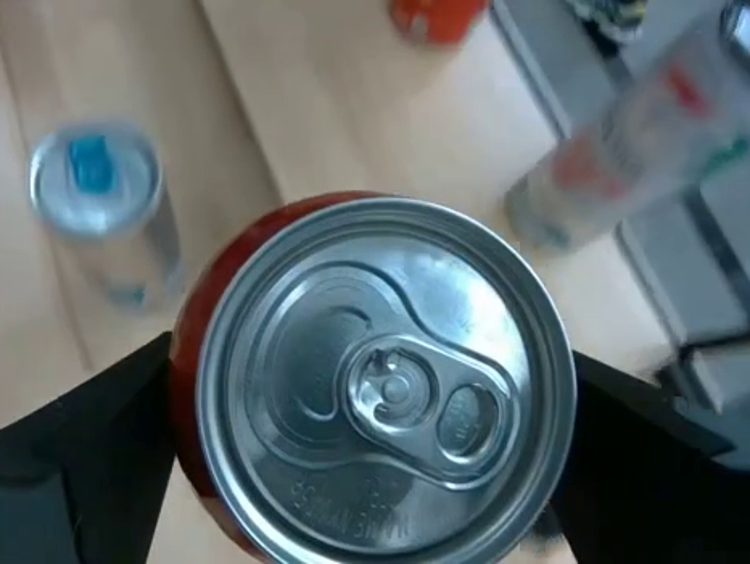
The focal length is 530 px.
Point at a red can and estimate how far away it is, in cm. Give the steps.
Location: (436, 10)
Edge pixels: (391, 14), (480, 14)
Size in the image = 480 − 391 = 89 px
Physical size ≈ 5.6 cm
Distance from the camera = focal length × physical size ÷ size in the image = 530 × 5.6 ÷ 89 = 33.3 cm
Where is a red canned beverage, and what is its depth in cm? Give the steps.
Location: (372, 371)
Edge pixels: (172, 375), (573, 379)
Size in the image = √((573 − 172)² + (379 − 375)²) = 401 px
Physical size ≈ 6.0 cm
Distance from the camera = focal length × physical size ÷ size in the image = 530 × 6.0 ÷ 401 = 7.9 cm
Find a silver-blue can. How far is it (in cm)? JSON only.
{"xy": [100, 202], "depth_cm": 20.2}
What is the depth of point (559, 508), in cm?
8.8
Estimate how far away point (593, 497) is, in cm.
7.9
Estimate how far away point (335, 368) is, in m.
0.074
